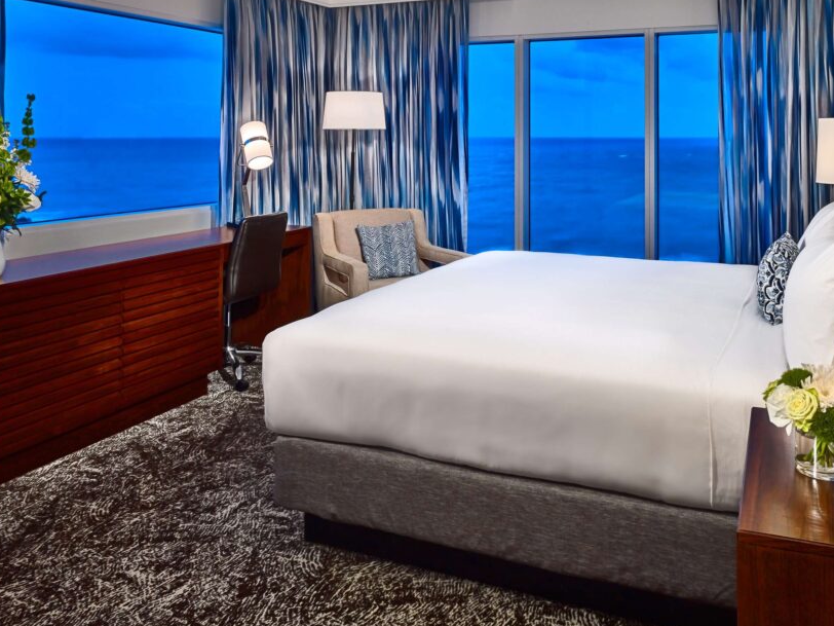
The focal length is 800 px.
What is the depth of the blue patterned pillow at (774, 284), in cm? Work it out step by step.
Edge pixels: (788, 233), (767, 321)
Actual size ≈ 32.1 cm
Size in pixels = sqrt((788 - 767)^2 + (321 - 233)^2) = 90 px
Distance = focal length * actual size / size in pixels = 800 * 32.1 / 90 = 285.3 cm
